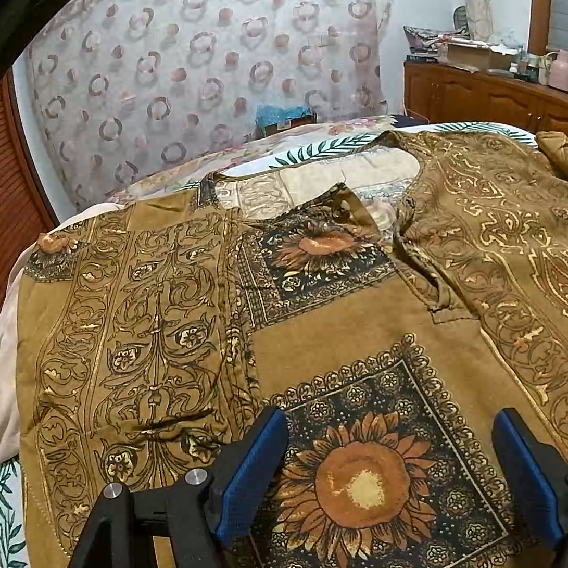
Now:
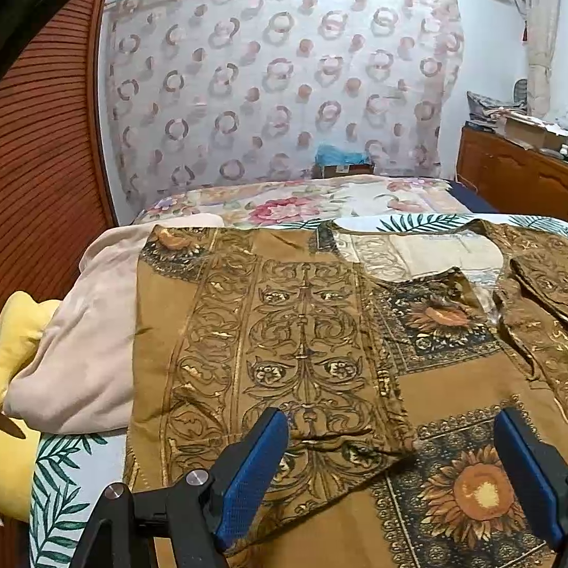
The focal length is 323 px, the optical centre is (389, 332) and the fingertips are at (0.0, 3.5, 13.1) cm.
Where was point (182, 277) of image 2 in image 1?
[58, 278]
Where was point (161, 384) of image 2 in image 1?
[31, 394]
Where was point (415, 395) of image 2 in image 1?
[273, 354]
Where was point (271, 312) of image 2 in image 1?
[135, 288]
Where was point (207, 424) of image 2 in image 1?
[66, 426]
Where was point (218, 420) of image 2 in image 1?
[74, 421]
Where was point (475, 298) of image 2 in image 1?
[366, 215]
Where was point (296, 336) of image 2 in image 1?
[152, 308]
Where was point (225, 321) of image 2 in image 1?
[94, 311]
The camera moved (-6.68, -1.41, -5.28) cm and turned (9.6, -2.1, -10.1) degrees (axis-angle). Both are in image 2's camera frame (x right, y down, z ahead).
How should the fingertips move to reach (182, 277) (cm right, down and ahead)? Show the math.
Match in image 1: (58, 278)
Lens distortion: too large to triangulate
Depth ≈ 20.2 cm
Right of the camera ≈ -15.4 cm
Down from the camera ≈ -4.1 cm
From the fingertips = (right, down, depth) − fingertips = (-15.4, -4.1, 20.2) − (0.0, 3.5, 13.1) = (-15.4, -7.6, 7.1) cm
Between the fingers? no
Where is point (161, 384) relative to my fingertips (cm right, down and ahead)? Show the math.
Match in image 1: (31, 394)
Lens distortion: too large to triangulate
Depth ≈ 14.0 cm
Right of the camera ≈ -12.3 cm
Down from the camera ≈ 2.8 cm
From the fingertips = (right, down, depth) − fingertips = (-12.3, 2.8, 14.0) − (0.0, 3.5, 13.1) = (-12.3, -0.7, 0.9) cm
Between the fingers? no
